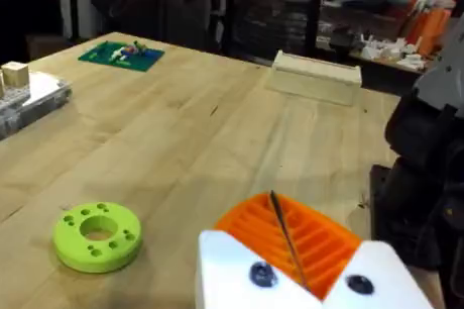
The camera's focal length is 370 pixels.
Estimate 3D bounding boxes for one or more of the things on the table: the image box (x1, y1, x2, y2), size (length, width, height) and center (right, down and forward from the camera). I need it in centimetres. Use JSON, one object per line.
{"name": "lime green ring", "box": [53, 202, 142, 273], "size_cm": [8.3, 8.3, 2.1], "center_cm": [-13.6, 8.5, 35.7]}

